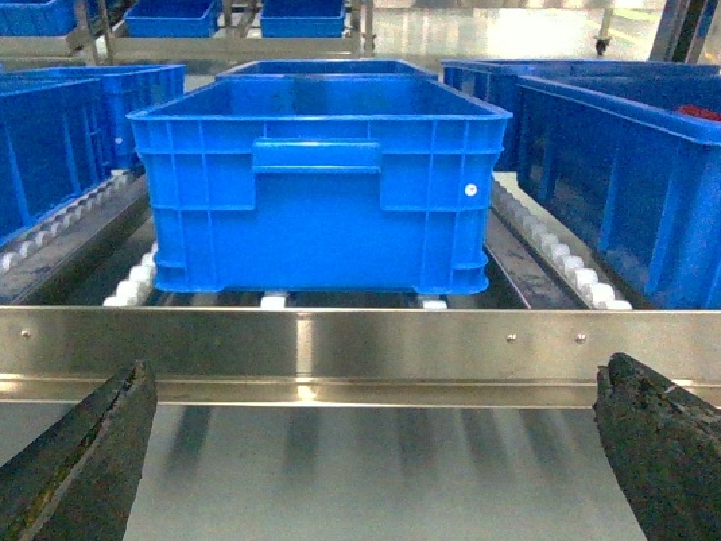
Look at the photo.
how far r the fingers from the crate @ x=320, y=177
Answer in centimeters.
37.4

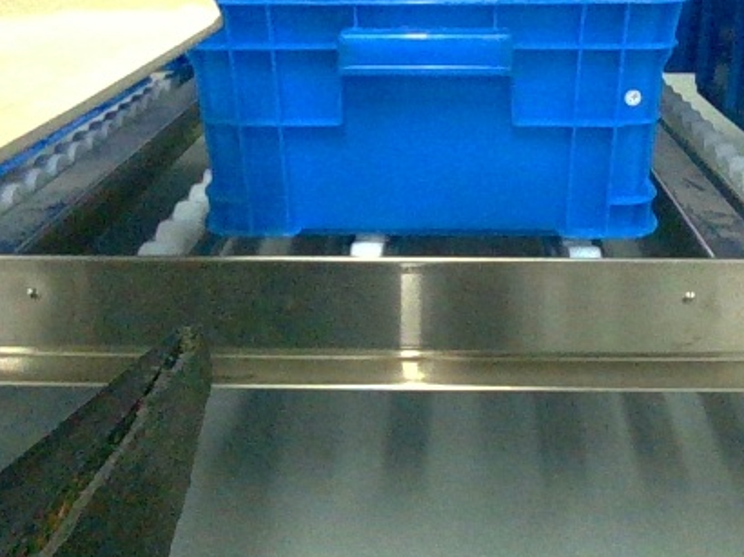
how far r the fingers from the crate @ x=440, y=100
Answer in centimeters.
38.0

